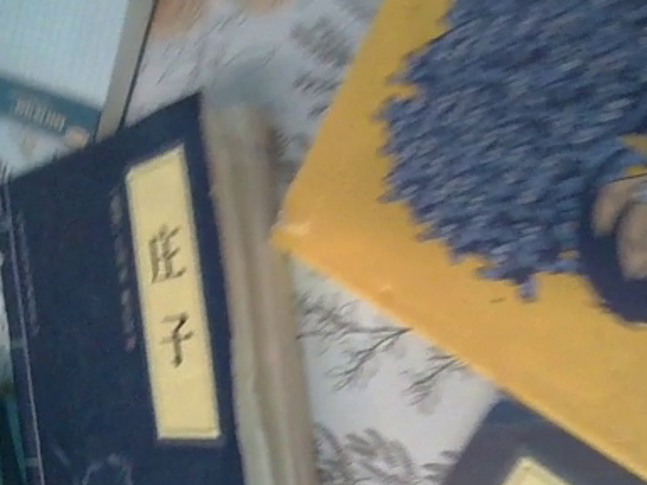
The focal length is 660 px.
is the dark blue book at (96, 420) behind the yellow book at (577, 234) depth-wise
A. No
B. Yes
B. Yes
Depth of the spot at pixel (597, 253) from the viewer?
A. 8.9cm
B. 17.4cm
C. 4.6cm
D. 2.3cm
B. 17.4cm
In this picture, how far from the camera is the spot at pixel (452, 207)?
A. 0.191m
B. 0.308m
A. 0.191m
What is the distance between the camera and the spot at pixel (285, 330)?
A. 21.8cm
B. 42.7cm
A. 21.8cm
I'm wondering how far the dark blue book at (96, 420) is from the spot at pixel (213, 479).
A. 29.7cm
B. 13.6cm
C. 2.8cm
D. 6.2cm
D. 6.2cm
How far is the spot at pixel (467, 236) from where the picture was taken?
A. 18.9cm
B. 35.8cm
A. 18.9cm
